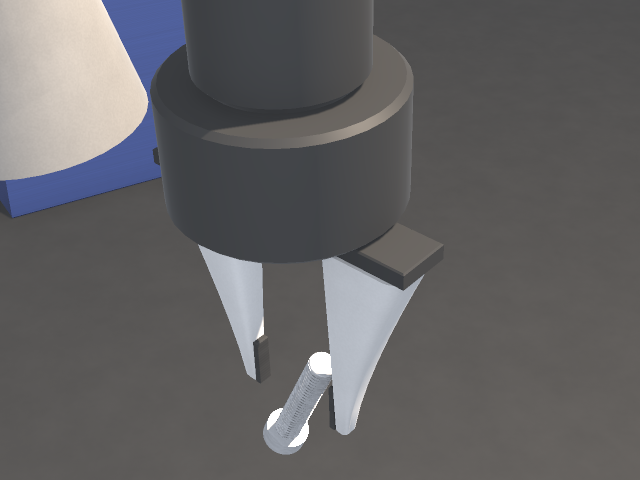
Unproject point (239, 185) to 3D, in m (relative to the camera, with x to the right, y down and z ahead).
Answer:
(-0.021, -0.014, 0.277)

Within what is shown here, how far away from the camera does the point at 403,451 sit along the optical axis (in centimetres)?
137.7

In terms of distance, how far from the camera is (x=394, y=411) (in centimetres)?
144.0

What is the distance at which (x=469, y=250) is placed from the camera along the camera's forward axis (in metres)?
1.77

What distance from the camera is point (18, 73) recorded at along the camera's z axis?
13.47 inches

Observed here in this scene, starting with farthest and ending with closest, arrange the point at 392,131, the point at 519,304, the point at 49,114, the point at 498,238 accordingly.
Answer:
the point at 498,238 → the point at 519,304 → the point at 49,114 → the point at 392,131

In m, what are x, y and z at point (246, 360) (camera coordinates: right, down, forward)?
(-0.026, 0.042, 0.378)

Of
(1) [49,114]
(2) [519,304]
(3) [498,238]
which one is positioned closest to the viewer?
(1) [49,114]

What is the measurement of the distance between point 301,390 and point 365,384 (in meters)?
0.03

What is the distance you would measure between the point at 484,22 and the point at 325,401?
1431 mm

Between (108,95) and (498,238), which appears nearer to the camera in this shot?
(108,95)

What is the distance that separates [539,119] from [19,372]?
117.4 cm

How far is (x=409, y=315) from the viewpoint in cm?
162.0

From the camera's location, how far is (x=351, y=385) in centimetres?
33.8

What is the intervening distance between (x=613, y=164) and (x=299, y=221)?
71.90 inches

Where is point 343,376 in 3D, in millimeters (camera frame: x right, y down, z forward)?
(7, 43, 338)

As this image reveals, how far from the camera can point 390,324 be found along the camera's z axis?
0.32m

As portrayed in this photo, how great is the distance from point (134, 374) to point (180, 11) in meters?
0.66

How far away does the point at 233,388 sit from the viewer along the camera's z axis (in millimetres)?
1478

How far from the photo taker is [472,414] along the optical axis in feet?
4.71

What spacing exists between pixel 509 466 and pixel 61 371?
2.061 ft

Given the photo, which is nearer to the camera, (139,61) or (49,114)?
(49,114)
